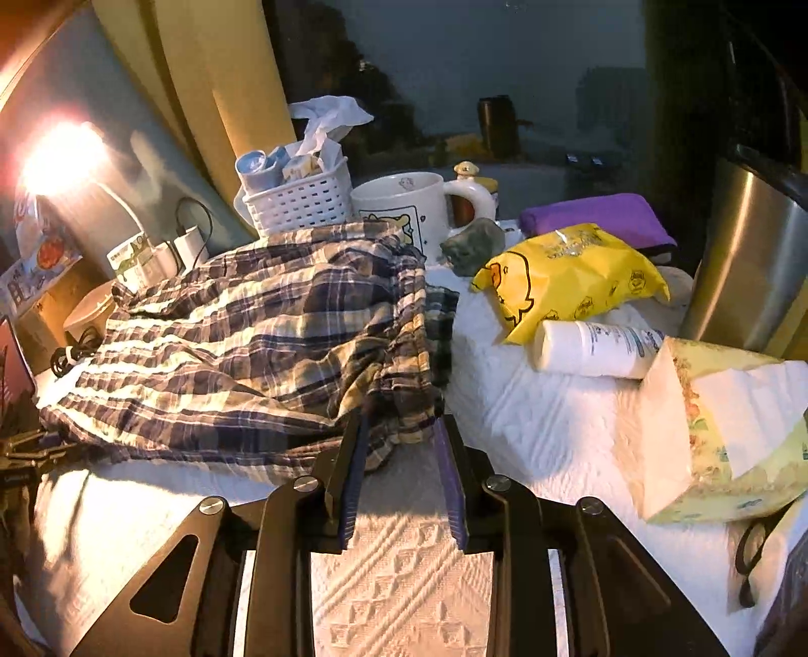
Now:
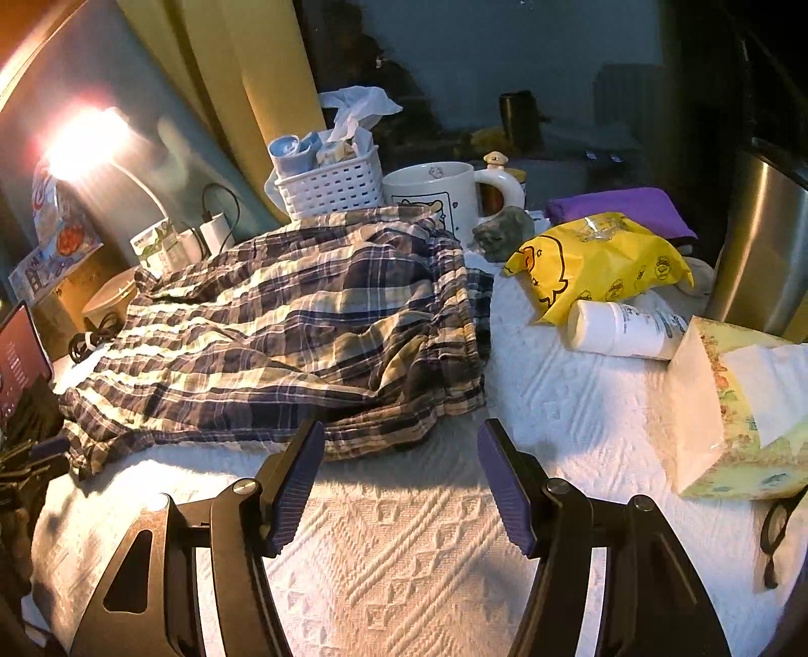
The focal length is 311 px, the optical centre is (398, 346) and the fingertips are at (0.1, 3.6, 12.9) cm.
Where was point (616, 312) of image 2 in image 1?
[583, 332]
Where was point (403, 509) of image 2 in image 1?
[362, 534]
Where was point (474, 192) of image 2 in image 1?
[444, 204]
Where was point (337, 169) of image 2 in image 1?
[303, 185]
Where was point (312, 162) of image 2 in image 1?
[278, 178]
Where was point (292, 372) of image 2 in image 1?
[254, 397]
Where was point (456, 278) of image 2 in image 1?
[414, 302]
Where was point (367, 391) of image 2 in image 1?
[324, 419]
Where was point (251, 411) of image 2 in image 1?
[217, 434]
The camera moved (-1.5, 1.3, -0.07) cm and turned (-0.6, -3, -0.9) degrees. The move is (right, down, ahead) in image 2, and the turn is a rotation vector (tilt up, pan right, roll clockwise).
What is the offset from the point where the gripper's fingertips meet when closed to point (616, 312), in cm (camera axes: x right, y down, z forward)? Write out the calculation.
In image 1: (583, 332)
Lens distortion: too large to triangulate
Estimated depth ≈ 15.7 cm
Right of the camera ≈ 13.4 cm
Down from the camera ≈ -2.1 cm
Offset = (right, down, depth) - fingertips = (13.4, -2.1, 15.7) - (0.1, 3.6, 12.9) = (13.3, -5.7, 2.8) cm
Is that point where the fingertips would close? no
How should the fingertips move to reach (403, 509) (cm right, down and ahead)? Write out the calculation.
In image 1: (362, 534)
Lens distortion: too large to triangulate
Estimated depth ≈ 14.0 cm
Right of the camera ≈ 0.2 cm
Down from the camera ≈ 8.1 cm
Offset = (right, down, depth) - fingertips = (0.2, 8.1, 14.0) - (0.1, 3.6, 12.9) = (0.1, 4.5, 1.1) cm
Is that point where the fingertips would close? no
